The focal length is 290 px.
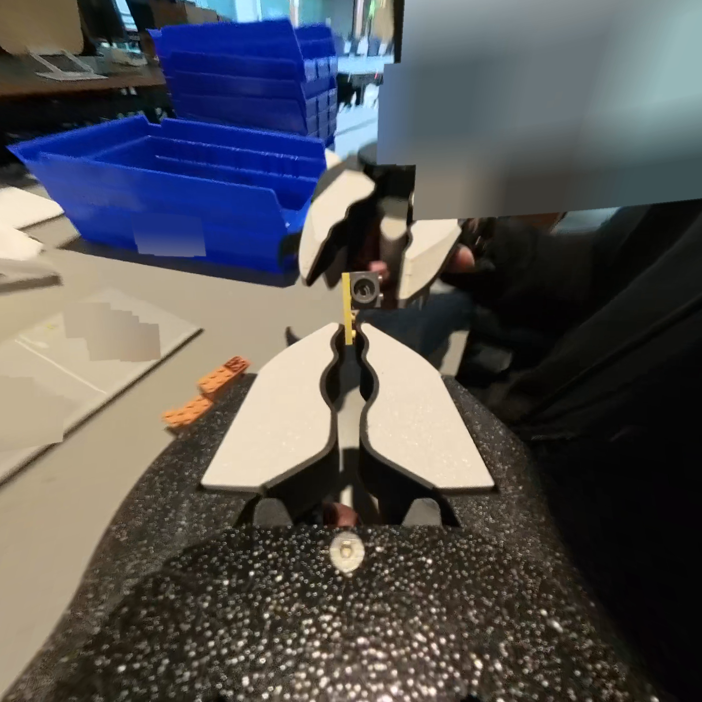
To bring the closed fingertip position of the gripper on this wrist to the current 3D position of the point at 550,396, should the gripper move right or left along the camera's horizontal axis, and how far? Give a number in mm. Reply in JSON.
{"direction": "right", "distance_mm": 159}

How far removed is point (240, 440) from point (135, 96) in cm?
230.5

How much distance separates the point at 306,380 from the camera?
92 mm

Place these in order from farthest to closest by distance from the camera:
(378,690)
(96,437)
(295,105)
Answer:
(295,105) → (96,437) → (378,690)

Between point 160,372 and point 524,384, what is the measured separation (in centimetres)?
32.8

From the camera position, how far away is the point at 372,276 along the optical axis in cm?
13.0

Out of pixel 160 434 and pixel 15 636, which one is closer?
pixel 15 636

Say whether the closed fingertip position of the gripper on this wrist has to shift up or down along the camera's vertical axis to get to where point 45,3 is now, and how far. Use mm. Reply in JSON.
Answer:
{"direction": "up", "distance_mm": 1411}

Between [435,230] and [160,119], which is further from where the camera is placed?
[160,119]

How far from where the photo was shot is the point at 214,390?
22.5cm

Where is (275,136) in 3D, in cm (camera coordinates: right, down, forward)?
(-10.9, -31.0, 42.6)

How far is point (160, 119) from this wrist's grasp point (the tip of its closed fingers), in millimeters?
2616

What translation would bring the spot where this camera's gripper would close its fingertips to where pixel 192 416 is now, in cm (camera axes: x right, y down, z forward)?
(-11.7, 6.0, 7.6)

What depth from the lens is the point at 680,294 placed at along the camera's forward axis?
0.569 ft

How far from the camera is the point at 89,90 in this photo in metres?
1.425

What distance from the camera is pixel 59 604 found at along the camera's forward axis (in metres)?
0.152

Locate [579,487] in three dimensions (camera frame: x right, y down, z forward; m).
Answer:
(0.139, 0.083, 0.179)

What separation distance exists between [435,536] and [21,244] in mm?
519

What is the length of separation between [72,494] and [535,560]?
254 millimetres

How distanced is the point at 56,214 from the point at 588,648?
24.68 inches

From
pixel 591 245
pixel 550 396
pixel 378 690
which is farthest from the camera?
pixel 591 245

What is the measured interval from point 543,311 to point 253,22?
2.088 ft

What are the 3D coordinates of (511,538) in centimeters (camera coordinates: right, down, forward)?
(3.0, 3.5, 5.4)

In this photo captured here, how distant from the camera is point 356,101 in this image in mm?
3761

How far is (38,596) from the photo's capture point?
153 mm

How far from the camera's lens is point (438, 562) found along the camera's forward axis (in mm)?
48
